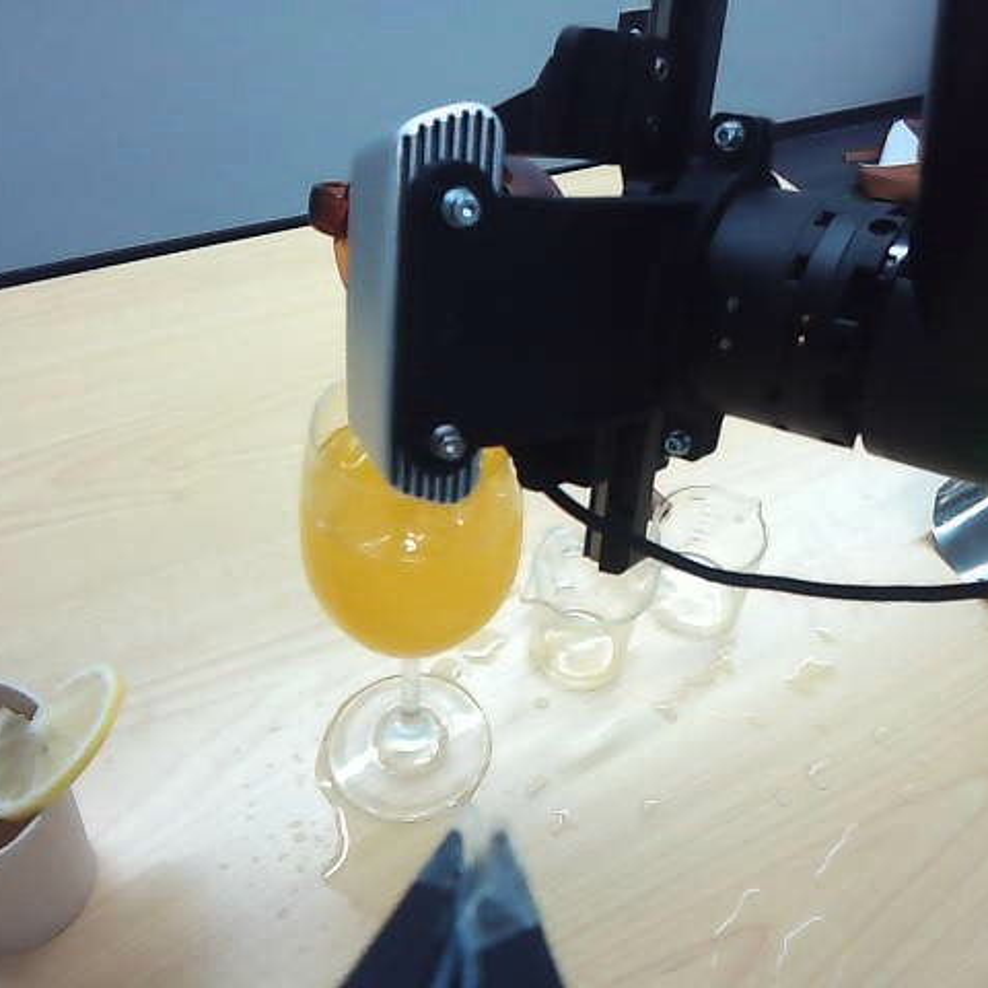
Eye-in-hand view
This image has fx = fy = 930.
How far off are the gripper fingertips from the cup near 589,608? Distance is 407 millimetres.
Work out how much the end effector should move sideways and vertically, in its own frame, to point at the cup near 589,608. It's 20 millimetres right and 216 millimetres down.
